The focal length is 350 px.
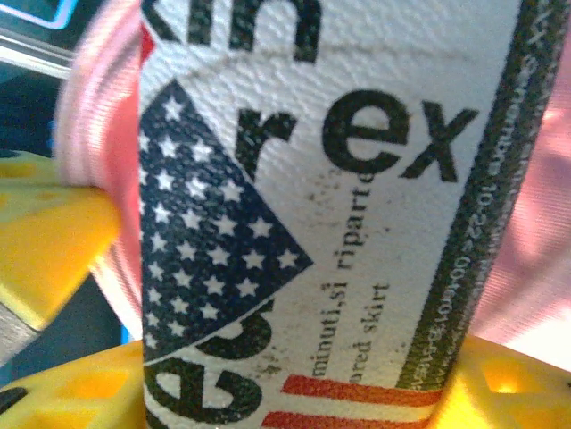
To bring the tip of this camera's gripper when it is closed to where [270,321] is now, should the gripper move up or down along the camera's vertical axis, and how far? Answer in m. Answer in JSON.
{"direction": "up", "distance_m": 0.019}

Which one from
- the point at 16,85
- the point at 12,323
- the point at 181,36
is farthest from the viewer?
the point at 16,85

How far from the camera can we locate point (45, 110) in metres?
0.652

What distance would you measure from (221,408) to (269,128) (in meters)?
0.047

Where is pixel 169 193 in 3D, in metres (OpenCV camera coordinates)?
(-0.016, -0.003, 0.047)

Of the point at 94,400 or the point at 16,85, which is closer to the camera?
the point at 94,400

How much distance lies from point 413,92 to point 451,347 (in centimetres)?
4.3

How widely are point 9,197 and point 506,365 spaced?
5.06 inches

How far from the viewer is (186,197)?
48 mm

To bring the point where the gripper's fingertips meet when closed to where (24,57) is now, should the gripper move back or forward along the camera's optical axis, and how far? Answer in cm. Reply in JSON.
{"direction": "forward", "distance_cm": 52.6}

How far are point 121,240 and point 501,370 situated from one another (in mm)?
113

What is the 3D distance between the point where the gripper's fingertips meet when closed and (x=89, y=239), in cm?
6.8

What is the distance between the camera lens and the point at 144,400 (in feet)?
0.220

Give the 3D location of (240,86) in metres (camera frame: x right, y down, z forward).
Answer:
(-0.006, -0.016, 0.043)

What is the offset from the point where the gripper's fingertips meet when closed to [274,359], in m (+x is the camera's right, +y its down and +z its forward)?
(-0.003, -0.012, -0.037)

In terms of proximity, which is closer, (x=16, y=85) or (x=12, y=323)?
(x=12, y=323)

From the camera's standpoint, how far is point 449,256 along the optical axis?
5.3cm

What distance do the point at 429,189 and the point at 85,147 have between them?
0.102m

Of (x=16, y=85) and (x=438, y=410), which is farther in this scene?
(x=16, y=85)

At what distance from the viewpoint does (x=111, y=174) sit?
0.109 metres

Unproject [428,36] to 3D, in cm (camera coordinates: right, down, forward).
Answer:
(1.8, -2.3, 4.3)

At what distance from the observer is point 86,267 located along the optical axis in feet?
0.346

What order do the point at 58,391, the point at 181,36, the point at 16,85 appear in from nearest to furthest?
the point at 181,36 → the point at 58,391 → the point at 16,85

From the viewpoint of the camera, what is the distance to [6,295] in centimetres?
8.9

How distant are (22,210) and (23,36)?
729 mm

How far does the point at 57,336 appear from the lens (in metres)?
0.637

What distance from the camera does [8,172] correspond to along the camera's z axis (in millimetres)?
109
